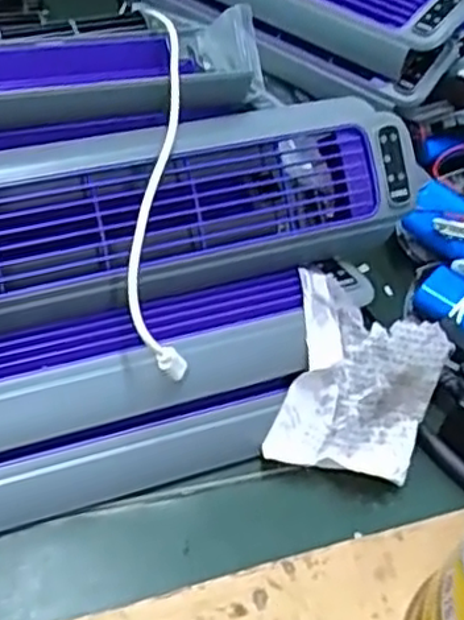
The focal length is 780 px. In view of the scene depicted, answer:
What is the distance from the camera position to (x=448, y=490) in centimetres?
39.5

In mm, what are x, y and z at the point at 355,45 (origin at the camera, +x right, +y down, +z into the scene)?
(82, -175, 509)

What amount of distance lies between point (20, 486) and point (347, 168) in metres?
0.222

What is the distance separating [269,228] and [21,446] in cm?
15.8

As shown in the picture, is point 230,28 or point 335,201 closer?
point 335,201

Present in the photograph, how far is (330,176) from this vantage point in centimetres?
40.1

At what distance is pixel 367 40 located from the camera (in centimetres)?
50.1

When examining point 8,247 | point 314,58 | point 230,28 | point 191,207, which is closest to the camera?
point 8,247

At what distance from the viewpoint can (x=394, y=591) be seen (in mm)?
356

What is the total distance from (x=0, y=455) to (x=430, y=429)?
21.2 centimetres

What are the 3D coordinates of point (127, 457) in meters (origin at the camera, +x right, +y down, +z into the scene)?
(-0.048, 0.067, 0.361)

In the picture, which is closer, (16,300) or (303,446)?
(16,300)

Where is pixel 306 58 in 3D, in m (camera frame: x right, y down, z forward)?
(0.052, -0.176, 0.535)

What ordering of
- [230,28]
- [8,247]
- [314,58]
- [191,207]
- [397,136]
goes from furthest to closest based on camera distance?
[314,58]
[230,28]
[397,136]
[191,207]
[8,247]

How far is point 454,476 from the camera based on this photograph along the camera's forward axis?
0.399 meters

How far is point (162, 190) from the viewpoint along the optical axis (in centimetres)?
35.8

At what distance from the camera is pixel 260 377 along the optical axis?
1.257 ft

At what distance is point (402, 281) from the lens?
1.596 feet

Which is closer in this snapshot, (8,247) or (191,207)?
(8,247)

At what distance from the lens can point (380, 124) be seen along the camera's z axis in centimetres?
40.7

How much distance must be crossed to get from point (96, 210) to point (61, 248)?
0.024 metres

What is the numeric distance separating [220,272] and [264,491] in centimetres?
10.7

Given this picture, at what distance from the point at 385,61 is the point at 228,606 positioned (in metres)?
0.345
